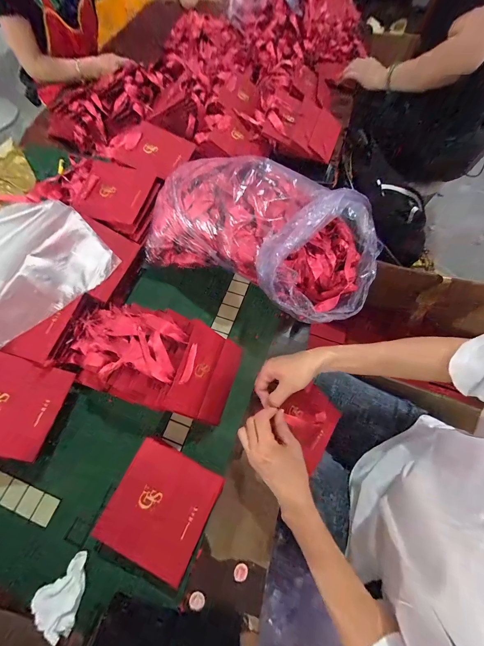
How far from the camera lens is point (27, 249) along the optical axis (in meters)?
0.475

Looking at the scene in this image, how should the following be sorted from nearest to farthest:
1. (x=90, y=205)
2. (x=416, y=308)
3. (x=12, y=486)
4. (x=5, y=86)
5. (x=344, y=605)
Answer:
(x=344, y=605), (x=12, y=486), (x=90, y=205), (x=416, y=308), (x=5, y=86)

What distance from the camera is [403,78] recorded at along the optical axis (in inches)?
30.71

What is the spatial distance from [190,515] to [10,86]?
8.256 ft

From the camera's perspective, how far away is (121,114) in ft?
2.358

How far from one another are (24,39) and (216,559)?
146.6 cm

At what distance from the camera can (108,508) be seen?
1.242 ft

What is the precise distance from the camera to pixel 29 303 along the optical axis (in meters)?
0.445

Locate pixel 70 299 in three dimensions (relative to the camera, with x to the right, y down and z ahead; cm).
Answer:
(-30.9, -4.2, 47.7)

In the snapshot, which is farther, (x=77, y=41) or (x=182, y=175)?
(x=77, y=41)

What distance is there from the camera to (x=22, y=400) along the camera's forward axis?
42.0cm

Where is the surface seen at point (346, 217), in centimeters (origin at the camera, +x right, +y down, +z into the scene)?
(19.0, -19.1, 48.2)

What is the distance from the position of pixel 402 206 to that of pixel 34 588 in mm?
1154

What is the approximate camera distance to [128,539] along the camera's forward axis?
37.3 centimetres

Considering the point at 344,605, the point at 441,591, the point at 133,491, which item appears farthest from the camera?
the point at 133,491

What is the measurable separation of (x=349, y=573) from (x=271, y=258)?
1.433 ft

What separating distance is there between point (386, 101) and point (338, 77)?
0.170m

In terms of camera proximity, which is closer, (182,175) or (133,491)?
(133,491)

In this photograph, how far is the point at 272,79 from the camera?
2.285ft

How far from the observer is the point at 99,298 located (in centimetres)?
49.4

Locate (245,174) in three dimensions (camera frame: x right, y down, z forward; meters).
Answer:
(0.007, -0.251, 0.448)

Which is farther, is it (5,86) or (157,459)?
(5,86)

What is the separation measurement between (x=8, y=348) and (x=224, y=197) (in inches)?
16.84
